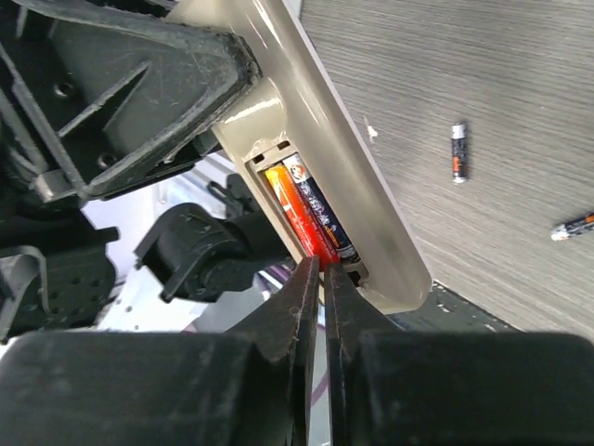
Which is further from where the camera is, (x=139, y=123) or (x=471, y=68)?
(x=471, y=68)

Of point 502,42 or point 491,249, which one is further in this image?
point 491,249

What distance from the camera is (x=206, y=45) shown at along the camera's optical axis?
0.115 meters

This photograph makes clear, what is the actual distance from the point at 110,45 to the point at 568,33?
238mm

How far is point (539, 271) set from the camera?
0.874ft

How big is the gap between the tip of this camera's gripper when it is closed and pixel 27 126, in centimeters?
12.2

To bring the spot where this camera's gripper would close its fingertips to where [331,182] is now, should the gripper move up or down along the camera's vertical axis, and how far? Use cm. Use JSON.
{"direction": "up", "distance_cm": 3.0}

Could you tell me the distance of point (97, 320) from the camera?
293 mm

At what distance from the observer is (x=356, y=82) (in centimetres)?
33.5

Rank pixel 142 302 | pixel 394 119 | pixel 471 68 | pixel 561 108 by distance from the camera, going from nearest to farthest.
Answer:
pixel 561 108, pixel 471 68, pixel 394 119, pixel 142 302

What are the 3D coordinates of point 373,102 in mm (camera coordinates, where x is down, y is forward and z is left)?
(-100, 329, -64)

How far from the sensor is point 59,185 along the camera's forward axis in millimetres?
154

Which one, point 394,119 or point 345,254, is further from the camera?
point 394,119

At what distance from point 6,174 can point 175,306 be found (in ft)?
0.583

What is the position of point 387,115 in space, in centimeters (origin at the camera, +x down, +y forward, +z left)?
(-8.7, 32.3, -7.4)

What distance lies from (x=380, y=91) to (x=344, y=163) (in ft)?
0.725

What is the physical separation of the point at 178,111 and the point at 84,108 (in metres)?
0.047

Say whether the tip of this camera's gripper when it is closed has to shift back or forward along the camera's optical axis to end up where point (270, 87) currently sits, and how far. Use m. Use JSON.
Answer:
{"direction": "back", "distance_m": 0.026}

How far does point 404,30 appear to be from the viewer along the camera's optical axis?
0.292m

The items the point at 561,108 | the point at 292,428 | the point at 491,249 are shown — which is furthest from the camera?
the point at 491,249

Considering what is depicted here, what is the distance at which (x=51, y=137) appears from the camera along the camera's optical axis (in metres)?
0.150

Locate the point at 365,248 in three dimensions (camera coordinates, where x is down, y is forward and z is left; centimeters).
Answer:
(0.9, 13.4, -2.3)

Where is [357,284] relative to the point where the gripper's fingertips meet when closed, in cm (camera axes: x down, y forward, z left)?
(0.5, -0.8, -1.3)

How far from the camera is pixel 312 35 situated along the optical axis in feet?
1.169

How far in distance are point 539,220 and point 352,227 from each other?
0.629 feet

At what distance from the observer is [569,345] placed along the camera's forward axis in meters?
0.033

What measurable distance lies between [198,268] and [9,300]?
12.8 centimetres
